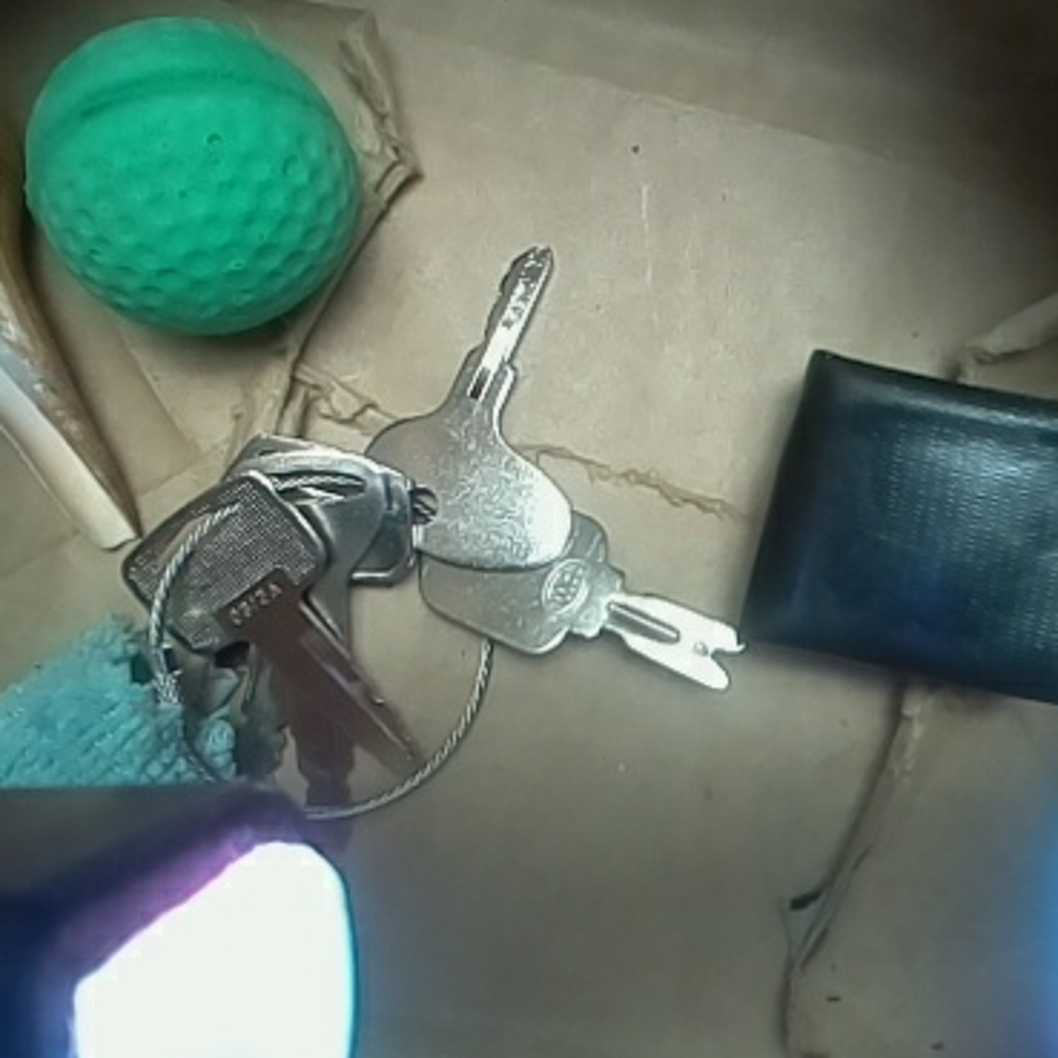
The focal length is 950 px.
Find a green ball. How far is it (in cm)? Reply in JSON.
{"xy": [187, 161], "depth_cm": 11.1}
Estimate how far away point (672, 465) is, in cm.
15.3
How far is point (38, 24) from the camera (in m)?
0.14
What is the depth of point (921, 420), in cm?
13.1
